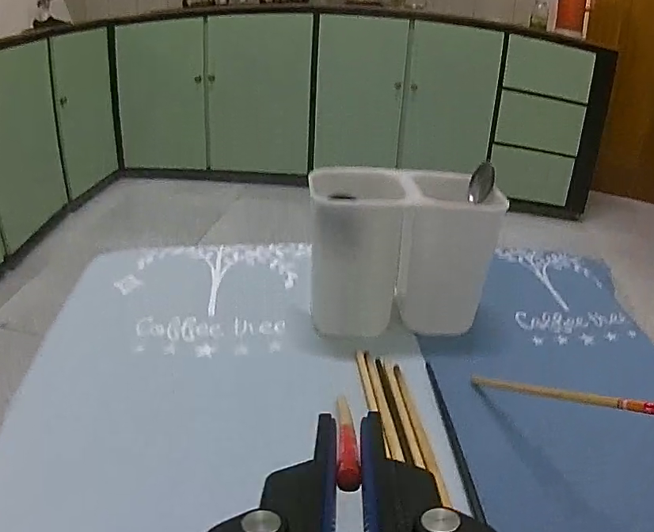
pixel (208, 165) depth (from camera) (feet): 7
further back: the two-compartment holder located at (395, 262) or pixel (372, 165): pixel (372, 165)
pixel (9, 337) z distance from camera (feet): 4
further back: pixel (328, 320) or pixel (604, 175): pixel (604, 175)
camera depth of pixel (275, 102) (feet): 6
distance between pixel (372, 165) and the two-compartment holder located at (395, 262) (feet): 5
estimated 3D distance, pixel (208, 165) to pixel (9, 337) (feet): 4
